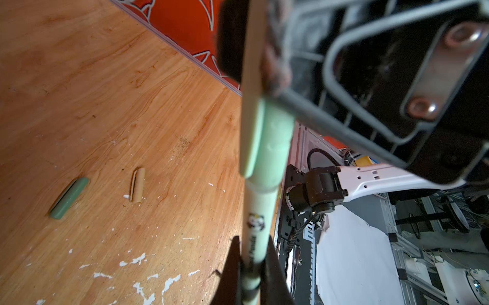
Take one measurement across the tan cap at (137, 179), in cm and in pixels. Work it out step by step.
True span: about 5.7 cm
Opposite edges: (134, 202), (139, 167)
Apparent span = sqrt((139 - 134)^2 + (202 - 167)^2) = 35 px
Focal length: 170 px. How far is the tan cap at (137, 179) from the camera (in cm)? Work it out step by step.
Distance = focal length * true span / apparent span = 170 * 5.7 / 35 = 27.7 cm
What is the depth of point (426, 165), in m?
0.069
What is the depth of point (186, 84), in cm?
46.1
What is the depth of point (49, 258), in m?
0.222
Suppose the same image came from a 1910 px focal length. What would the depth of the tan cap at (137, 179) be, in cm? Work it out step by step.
Distance = focal length * true span / apparent span = 1910 * 5.7 / 35 = 311.1 cm
